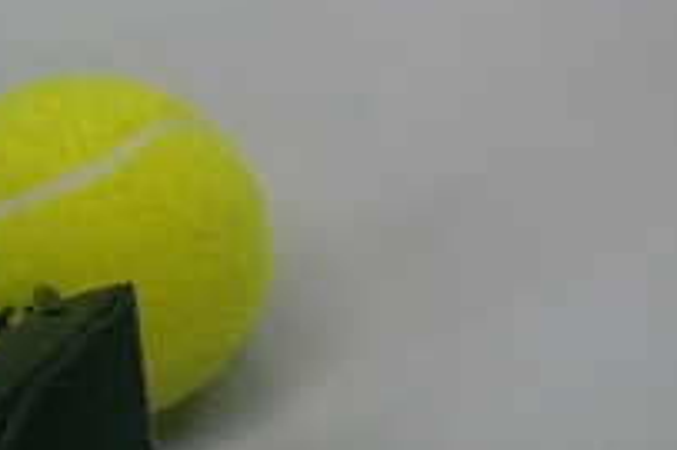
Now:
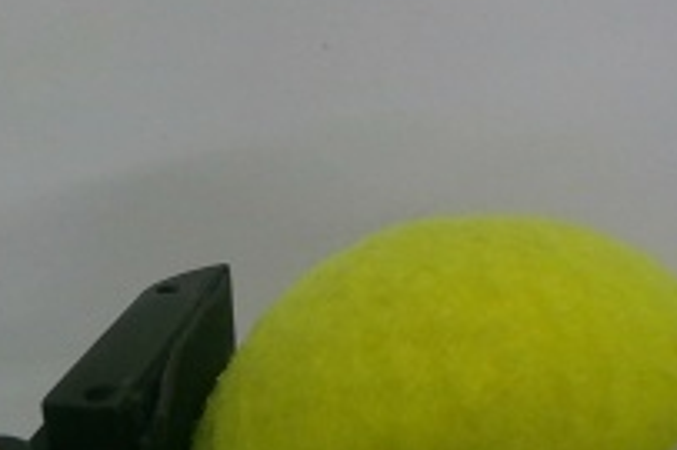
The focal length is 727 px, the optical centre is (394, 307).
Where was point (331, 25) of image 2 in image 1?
[74, 34]
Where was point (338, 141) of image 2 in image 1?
hidden
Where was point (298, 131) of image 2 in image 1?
hidden
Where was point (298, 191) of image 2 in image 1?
hidden
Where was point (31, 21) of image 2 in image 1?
out of view
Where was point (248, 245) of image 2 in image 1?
hidden
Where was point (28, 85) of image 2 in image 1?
out of view
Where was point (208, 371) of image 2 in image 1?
on the gripper
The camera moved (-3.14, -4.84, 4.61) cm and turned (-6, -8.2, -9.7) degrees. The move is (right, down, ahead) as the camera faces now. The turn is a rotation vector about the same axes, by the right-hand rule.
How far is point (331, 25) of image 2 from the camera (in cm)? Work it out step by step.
In image 1: (74, 34)
Lens distortion: small
With the camera's turn undone = (74, 34) rotated by (6, 8.2, 9.7) degrees = (235, -83)
Parallax in y = -83 - 25 = -108 px
Pixels from centre = -83 - 307 = -390 px
Depth = (focal length * move down - pixels from centre * move ahead) / parallax = (727 * (-4.84) - (-390) * 4.61) / (-108) = (-3518.68 - (-1797.9)) / (-108) = -1720.78 / (-108) = 15.9 cm
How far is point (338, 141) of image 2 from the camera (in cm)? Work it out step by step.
In image 1: hidden, so can't triangulate
Depth by eye ≈ 15.0 cm
